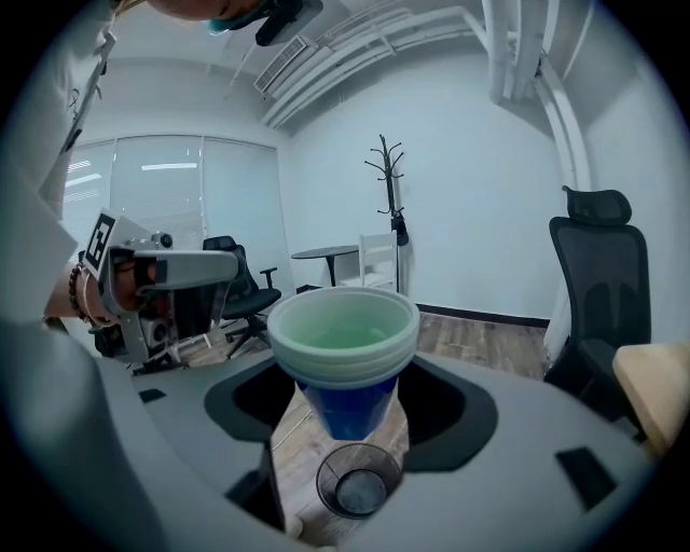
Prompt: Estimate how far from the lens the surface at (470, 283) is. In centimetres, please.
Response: around 129cm

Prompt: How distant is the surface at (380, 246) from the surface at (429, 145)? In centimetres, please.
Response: around 106cm

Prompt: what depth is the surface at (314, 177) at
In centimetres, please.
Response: around 201cm

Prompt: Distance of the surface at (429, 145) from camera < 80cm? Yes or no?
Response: no

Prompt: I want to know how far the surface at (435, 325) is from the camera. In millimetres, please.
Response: around 1229mm

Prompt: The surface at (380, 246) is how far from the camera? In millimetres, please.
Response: around 1321mm

